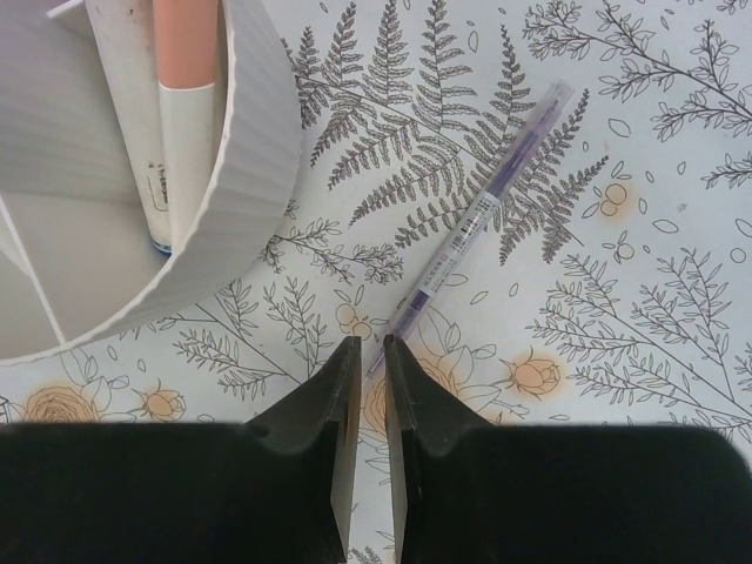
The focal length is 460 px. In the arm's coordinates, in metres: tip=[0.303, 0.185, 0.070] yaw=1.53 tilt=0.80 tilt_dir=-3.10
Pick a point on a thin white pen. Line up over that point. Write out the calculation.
Thin white pen: at (546, 112)
Going straight down, the gripper lands at: (384, 321)
Offset right in the image ≈ 0.067 m
Offset up in the image ≈ 0.087 m
Image right, in the arm's axes = (cos(yaw), sin(yaw)) = (cos(1.53), sin(1.53)) = (0.041, 0.999)
Image up, in the arm's axes = (-sin(yaw), cos(yaw)) = (-0.999, 0.041)
Move = offset right × image right + offset up × image up = 0.067 × (0.041, 0.999) + 0.087 × (-0.999, 0.041) = (-0.084, 0.071) m
New position = tip + move = (0.303, 0.185) + (-0.084, 0.071) = (0.219, 0.256) m
Distance to move = √((-0.084)² + 0.071²) = 0.110 m
Lined up before the move (within 0.02 m)? 0.110 ≥ 0.02, so no
